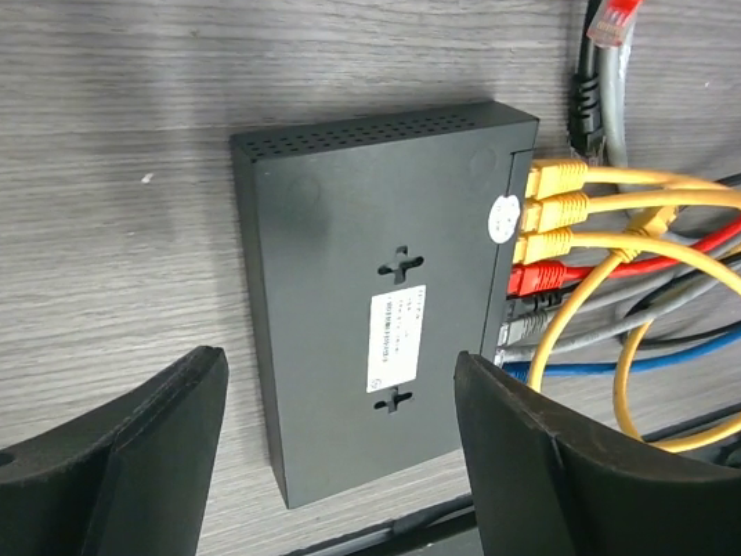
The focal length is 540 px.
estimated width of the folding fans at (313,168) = Not found.
the black switch at (378,289)_width = 10 cm.
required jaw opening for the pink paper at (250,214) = Pink paper not found.
